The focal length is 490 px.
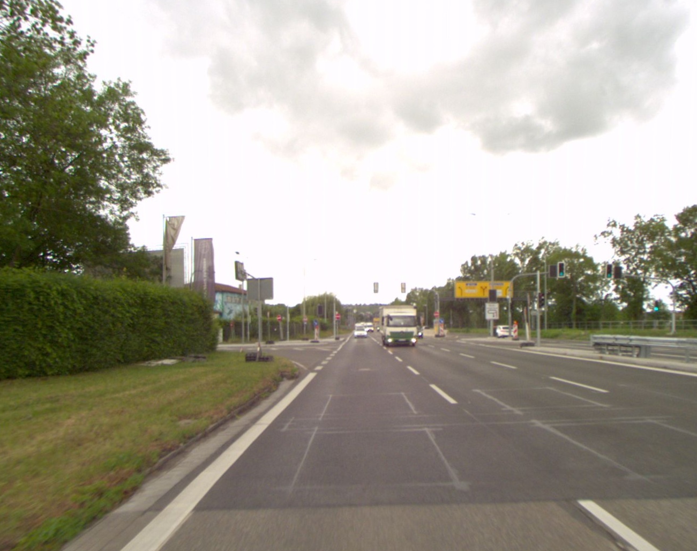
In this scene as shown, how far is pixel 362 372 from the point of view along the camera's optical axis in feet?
55.3

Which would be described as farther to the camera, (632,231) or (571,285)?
(571,285)

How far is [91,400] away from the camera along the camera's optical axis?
32.1ft

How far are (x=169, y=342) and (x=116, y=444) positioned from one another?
48.8 ft

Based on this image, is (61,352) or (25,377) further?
(61,352)

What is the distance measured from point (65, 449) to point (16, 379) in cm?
764

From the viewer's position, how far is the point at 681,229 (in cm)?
4527

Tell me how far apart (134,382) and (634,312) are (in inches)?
2441

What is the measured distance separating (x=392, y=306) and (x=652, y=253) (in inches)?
1542

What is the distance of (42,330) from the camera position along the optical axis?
13033 mm

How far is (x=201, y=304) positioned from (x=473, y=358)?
1347 centimetres

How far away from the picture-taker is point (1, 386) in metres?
11.8

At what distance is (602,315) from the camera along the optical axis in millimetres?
75190

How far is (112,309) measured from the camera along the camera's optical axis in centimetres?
1623

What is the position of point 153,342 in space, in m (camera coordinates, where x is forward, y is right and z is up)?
(19.52, -7.74, -2.75)

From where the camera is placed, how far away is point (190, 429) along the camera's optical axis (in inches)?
315

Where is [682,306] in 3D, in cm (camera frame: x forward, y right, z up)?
(4931, 3450, -327)

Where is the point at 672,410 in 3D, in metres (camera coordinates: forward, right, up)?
(8.22, 5.72, -2.38)

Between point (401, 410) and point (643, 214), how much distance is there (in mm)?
59014

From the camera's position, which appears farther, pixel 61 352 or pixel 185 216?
pixel 185 216

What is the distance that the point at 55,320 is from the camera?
44.1 feet

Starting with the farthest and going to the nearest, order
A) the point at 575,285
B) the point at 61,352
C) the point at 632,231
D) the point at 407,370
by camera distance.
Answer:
the point at 575,285, the point at 632,231, the point at 407,370, the point at 61,352

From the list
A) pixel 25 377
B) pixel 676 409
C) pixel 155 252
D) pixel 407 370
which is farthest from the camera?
pixel 155 252
